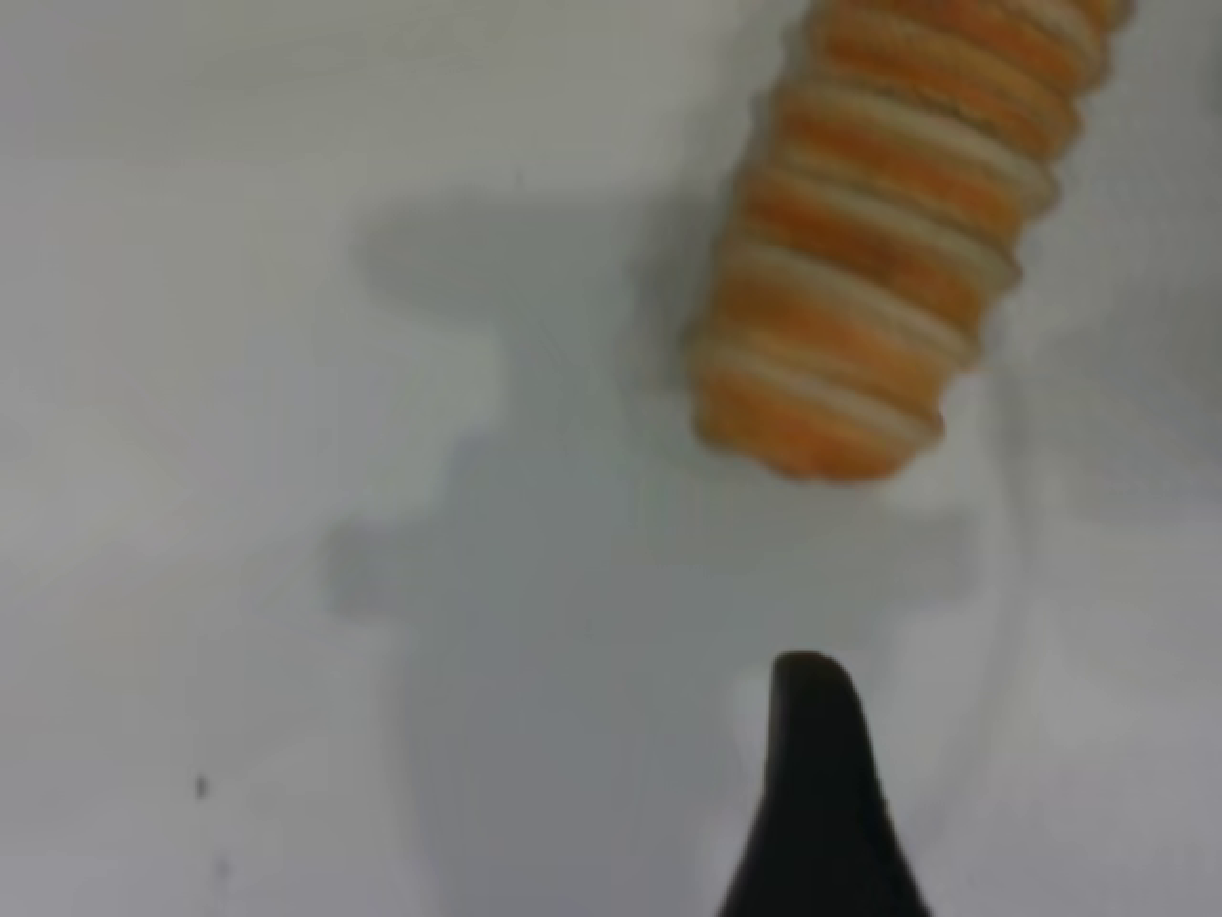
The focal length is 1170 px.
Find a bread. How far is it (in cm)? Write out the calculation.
Pixel: (898, 251)
Endpoints: (745, 150), (1017, 262)
Span in the image = sqrt((1017 - 745)^2 + (262 - 150)^2) = 294 px
True span ≈ 6.4 cm
Distance from the camera = focal length * true span / span in the image = 1170 * 6.4 / 294 = 25.5 cm
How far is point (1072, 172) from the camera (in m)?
0.286
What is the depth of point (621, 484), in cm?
29.1
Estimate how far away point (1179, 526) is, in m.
0.294
